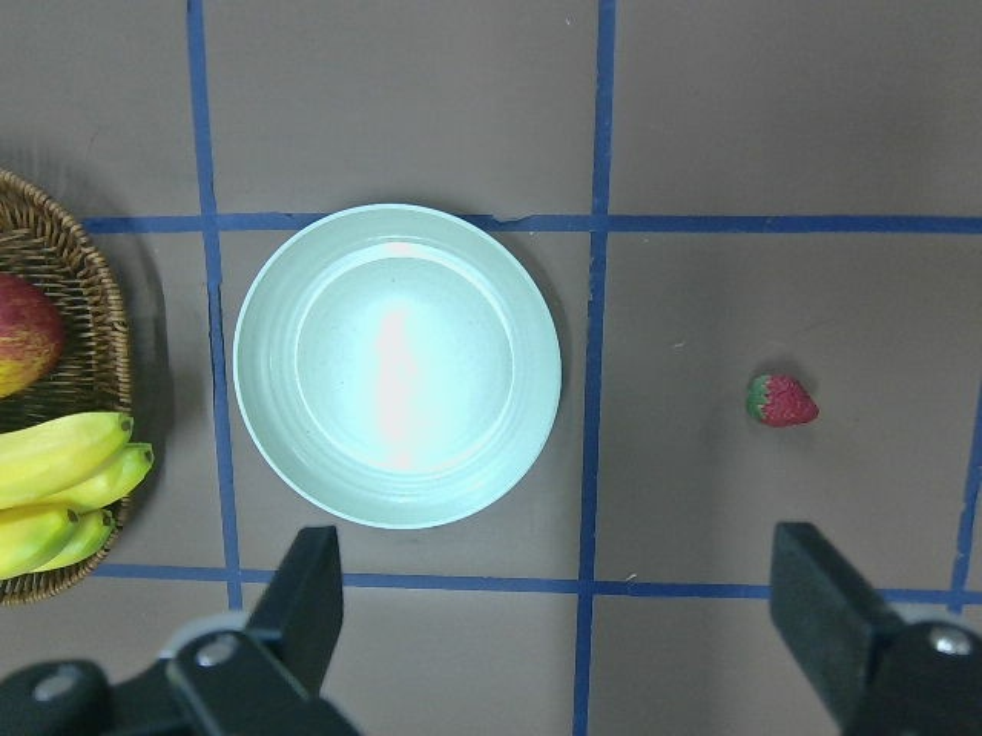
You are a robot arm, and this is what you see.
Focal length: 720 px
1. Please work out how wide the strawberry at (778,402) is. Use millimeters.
35
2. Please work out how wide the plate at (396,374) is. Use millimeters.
194
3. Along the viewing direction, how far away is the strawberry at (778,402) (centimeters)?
41.3
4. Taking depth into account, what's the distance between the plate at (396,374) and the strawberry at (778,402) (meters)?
0.227
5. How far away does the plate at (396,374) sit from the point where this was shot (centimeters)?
44.3
